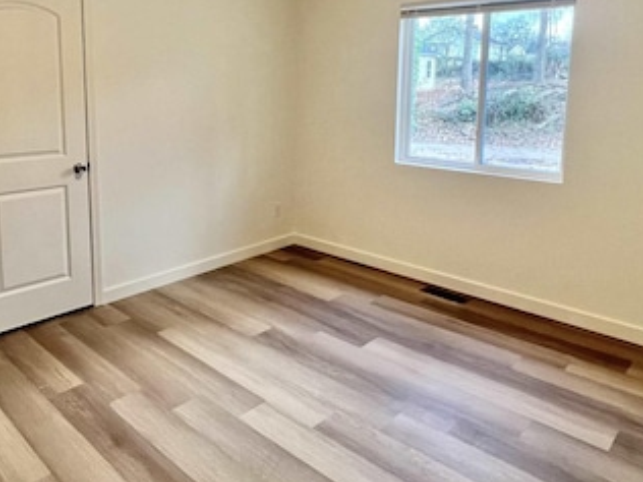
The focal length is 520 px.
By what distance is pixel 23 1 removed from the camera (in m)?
2.55

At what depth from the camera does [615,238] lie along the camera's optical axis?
309cm

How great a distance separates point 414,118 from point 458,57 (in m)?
0.54

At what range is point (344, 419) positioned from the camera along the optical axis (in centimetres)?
242

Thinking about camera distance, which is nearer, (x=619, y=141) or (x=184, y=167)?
(x=619, y=141)

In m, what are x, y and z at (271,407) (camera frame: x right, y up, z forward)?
(-0.24, -0.71, 2.47)

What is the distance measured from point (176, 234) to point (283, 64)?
65.6 inches

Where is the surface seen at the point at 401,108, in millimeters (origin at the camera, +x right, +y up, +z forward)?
(578, 999, 3765)

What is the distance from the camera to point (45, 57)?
107 inches

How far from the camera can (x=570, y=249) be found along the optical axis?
10.7 ft

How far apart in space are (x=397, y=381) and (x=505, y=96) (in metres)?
1.88

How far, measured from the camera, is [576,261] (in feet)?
10.7

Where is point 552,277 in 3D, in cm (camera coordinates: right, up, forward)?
(138, -18, 336)

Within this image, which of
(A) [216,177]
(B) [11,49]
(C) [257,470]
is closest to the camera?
(C) [257,470]

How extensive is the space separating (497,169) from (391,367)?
148 cm

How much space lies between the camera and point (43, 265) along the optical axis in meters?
3.05

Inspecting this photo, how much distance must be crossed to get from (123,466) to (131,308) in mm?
1460

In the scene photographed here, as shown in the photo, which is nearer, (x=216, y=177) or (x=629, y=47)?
(x=629, y=47)

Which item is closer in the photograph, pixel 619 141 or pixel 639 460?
pixel 639 460

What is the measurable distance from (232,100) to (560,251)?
245cm

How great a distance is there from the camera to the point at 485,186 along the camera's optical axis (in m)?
3.47

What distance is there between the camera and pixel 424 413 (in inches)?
98.2

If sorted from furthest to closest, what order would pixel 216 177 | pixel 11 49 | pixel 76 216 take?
pixel 216 177 > pixel 76 216 > pixel 11 49
